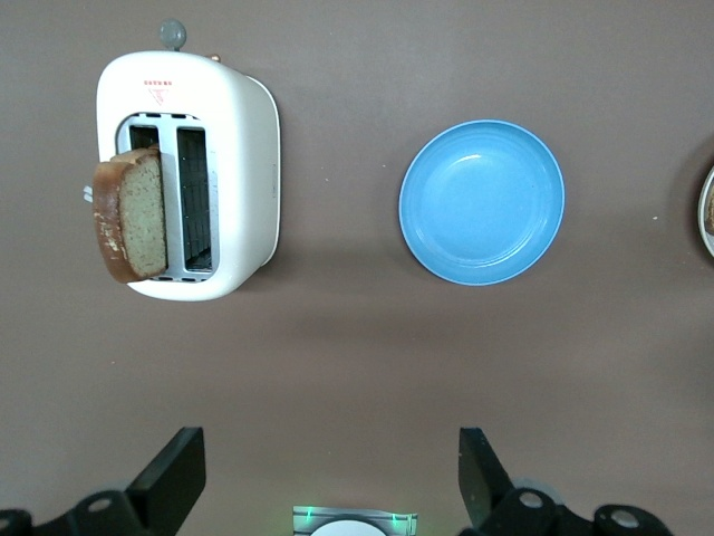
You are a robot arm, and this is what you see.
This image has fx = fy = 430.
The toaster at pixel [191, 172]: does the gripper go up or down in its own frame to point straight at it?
up
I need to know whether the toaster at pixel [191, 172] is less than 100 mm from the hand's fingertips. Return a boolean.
false
